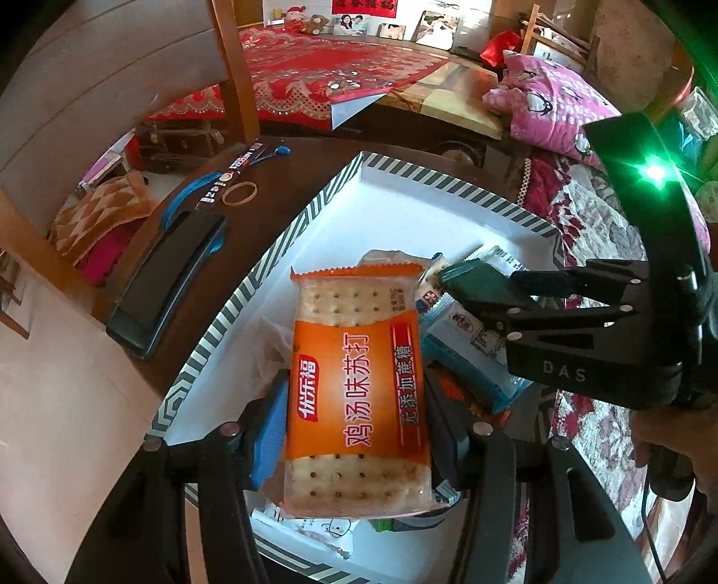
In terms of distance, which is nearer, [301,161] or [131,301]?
[131,301]

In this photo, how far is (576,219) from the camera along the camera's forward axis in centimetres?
31.3

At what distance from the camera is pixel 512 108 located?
0.355 metres

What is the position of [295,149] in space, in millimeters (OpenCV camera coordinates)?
(-83, -205, 322)

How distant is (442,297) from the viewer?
0.182 meters

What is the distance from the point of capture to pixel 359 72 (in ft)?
1.628

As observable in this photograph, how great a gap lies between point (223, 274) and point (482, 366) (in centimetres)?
21.7

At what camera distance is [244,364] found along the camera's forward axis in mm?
182

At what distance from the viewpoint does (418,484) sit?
0.083 m

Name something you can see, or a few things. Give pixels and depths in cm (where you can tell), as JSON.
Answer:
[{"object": "green packet", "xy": [471, 283], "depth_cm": 18.5}, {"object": "blue lanyard", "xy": [181, 196], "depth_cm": 27.3}, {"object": "black case", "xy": [166, 279], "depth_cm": 21.1}, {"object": "orange cracker packet", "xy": [359, 382], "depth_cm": 10.4}, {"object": "rubber band", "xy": [240, 194]}, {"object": "dark round table", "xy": [278, 180], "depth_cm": 28.9}]

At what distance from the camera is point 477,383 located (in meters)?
0.140

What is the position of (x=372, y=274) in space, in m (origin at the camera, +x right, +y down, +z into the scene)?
(0.007, -0.013, 0.129)

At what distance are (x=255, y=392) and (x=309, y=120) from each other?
582mm

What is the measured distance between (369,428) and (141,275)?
261 mm

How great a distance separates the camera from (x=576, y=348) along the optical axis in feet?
0.264

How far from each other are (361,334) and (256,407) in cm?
5.2

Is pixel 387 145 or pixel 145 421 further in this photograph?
pixel 387 145

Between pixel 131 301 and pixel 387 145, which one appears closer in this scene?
pixel 131 301
